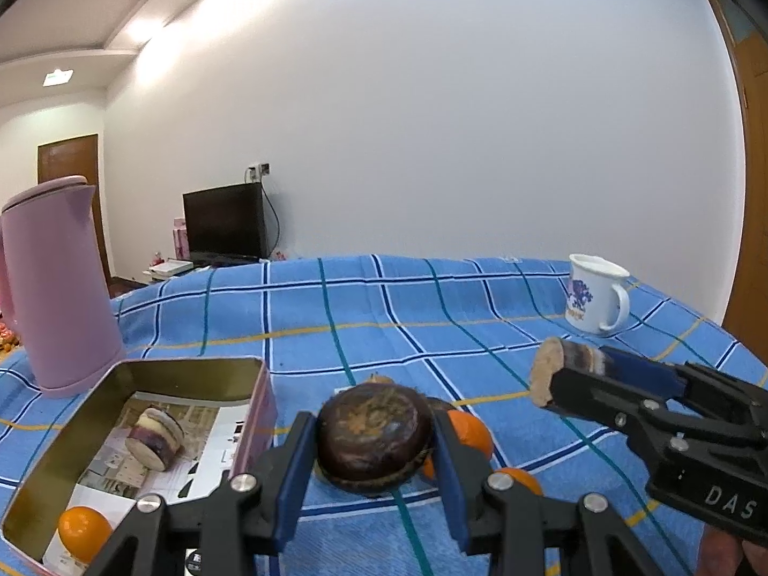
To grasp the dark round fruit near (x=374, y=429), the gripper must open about 3.9 centimetres.
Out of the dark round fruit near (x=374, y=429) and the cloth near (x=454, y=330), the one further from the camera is the cloth.
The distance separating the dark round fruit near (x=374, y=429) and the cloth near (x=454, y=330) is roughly 31.3 centimetres.
